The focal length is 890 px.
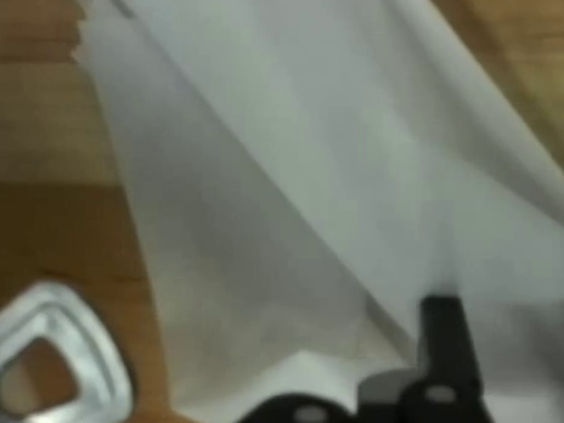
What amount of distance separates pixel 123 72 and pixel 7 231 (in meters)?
0.052

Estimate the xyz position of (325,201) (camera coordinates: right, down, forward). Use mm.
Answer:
(9, -2, 174)

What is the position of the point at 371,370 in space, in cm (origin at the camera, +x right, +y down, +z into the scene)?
(1.8, 3.3, 18.1)

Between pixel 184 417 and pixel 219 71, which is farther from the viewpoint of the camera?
pixel 184 417

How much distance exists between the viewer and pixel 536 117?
16.5 centimetres

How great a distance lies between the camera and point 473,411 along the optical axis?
4.73 inches

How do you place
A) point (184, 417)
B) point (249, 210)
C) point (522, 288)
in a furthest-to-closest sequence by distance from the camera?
point (184, 417), point (249, 210), point (522, 288)

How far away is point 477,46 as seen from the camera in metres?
0.167

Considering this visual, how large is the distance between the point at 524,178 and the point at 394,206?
0.025 meters

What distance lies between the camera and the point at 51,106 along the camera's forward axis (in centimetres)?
20.4

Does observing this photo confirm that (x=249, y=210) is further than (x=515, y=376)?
Yes

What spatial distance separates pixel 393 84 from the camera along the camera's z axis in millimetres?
165

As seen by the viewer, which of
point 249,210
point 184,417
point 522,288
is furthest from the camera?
point 184,417

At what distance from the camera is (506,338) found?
0.542ft

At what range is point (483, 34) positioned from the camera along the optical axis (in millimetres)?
166

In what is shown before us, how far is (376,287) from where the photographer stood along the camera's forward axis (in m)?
0.175

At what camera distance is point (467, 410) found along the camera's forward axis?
0.120 metres

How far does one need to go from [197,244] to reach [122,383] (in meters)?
0.080

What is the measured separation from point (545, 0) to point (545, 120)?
2.2cm

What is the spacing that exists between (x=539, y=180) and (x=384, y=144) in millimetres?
29

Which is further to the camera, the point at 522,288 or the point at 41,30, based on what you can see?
the point at 41,30

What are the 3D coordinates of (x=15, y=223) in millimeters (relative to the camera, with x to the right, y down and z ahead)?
(-61, 3, 213)
